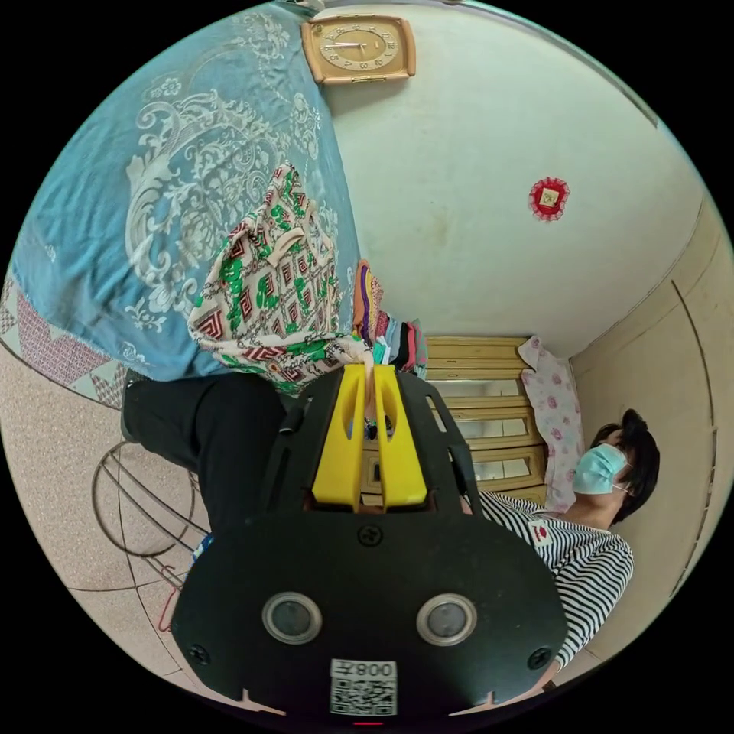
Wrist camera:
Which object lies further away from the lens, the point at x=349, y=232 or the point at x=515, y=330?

the point at x=515, y=330

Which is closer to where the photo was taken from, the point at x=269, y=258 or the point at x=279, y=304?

the point at x=269, y=258

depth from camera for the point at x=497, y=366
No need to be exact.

about 2.44 meters

